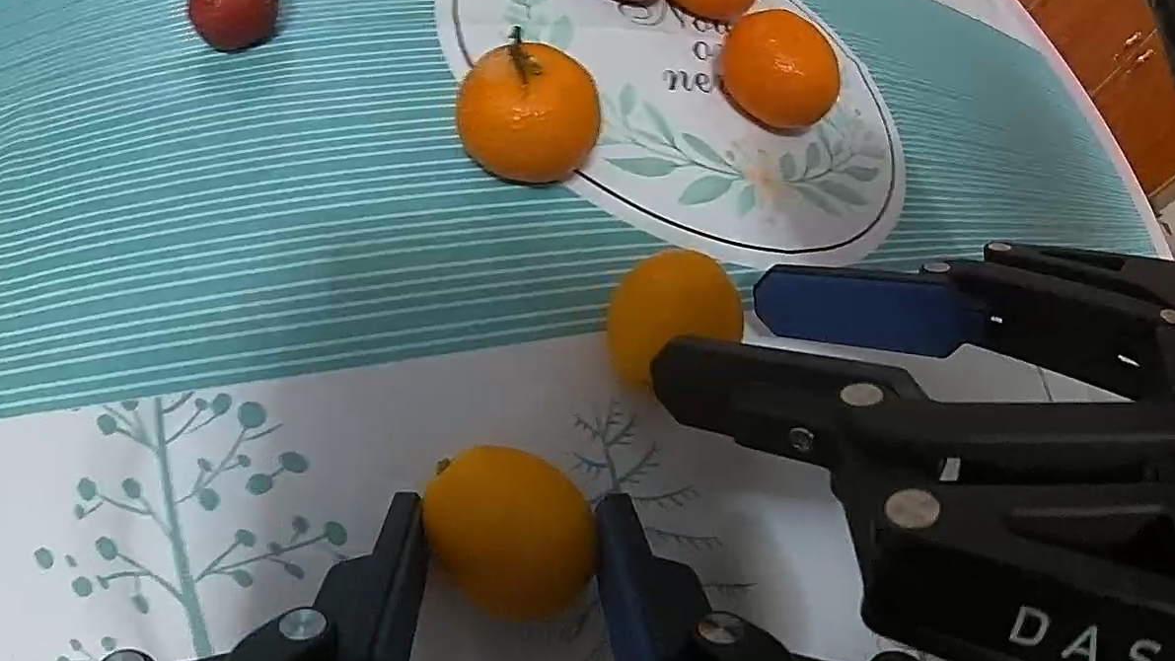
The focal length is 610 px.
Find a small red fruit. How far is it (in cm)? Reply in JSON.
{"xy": [234, 5], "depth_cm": 15.1}
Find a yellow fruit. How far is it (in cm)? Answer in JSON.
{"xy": [507, 526], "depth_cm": 10.4}
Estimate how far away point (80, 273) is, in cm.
13.4
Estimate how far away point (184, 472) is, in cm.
12.3
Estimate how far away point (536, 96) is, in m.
0.140
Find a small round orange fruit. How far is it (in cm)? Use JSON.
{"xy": [776, 58], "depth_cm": 17.1}
